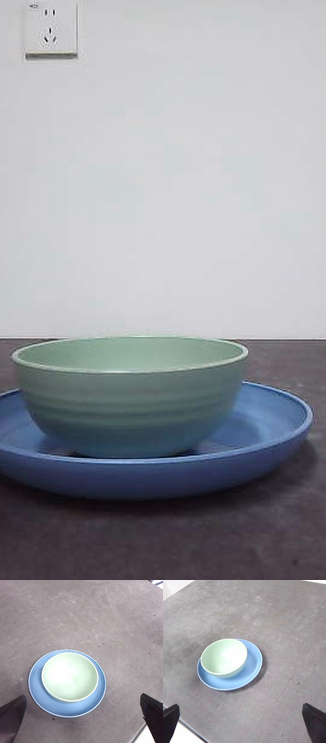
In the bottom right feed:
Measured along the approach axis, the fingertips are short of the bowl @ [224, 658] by 40.9 centimeters.
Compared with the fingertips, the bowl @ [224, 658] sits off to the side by 5.3 centimeters to the left.
